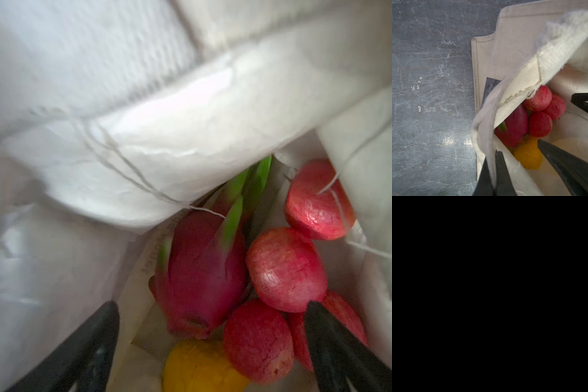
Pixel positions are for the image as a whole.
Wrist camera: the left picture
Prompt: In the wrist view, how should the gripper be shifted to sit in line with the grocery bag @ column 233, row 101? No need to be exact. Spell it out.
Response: one centimetre right and eight centimetres up

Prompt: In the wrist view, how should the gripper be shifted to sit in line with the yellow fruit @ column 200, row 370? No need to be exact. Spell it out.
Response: one centimetre left and thirteen centimetres down

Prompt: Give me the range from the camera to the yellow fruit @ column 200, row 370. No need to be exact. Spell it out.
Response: nineteen centimetres

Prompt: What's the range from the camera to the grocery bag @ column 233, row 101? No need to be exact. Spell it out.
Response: five centimetres

